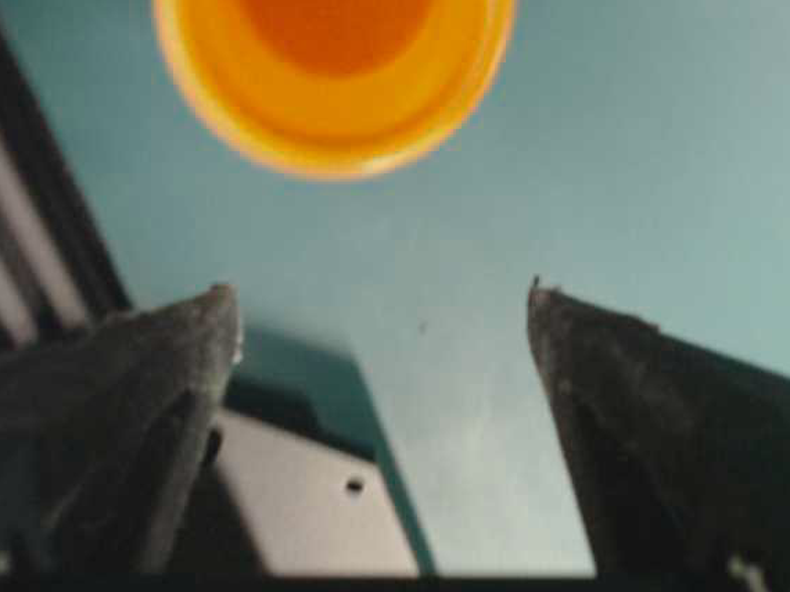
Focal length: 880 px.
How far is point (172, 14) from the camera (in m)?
0.146
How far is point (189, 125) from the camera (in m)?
0.217
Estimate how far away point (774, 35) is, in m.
0.222
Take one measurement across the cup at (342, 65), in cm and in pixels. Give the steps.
Actual span: about 5.8 cm
Endpoints: (168, 65), (498, 65)
Apparent span = 498 - 168 = 330 px
